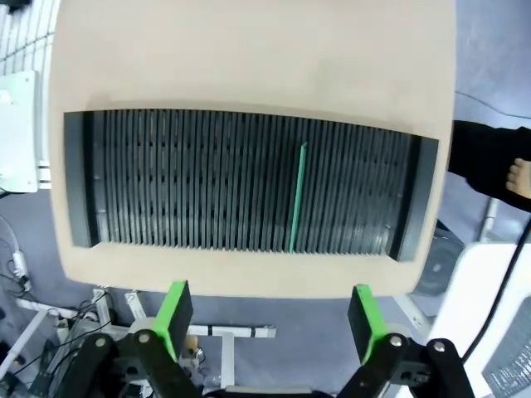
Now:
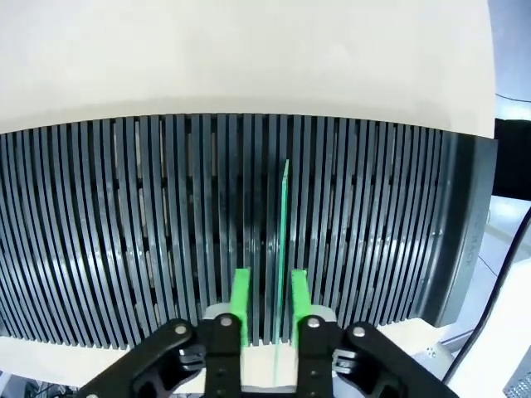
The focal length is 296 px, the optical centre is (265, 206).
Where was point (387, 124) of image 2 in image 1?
[363, 127]
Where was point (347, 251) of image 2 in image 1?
[336, 201]
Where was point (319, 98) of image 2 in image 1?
[325, 110]
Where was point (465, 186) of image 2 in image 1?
[414, 167]
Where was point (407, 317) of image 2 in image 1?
[379, 253]
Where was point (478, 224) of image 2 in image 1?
[424, 192]
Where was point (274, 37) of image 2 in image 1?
[302, 74]
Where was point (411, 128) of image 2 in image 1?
[379, 130]
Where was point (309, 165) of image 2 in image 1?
[317, 147]
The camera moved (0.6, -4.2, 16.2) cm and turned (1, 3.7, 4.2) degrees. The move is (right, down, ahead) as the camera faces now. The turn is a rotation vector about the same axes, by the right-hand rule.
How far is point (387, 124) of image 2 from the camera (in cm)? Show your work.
Match in image 1: (363, 127)
Lens distortion: too large to triangulate
Depth by eye ≈ 19.4 cm
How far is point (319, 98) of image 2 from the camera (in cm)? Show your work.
Match in image 1: (325, 110)
Lens distortion: too large to triangulate
Depth by eye ≈ 20.0 cm
